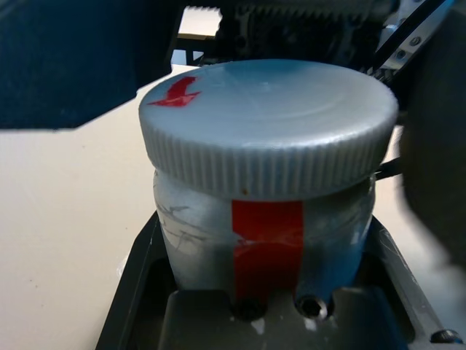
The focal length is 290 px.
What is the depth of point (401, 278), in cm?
7.3
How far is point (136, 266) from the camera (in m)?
0.081
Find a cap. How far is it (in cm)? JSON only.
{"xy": [263, 129], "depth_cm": 5.5}
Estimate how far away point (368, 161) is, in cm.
5.7
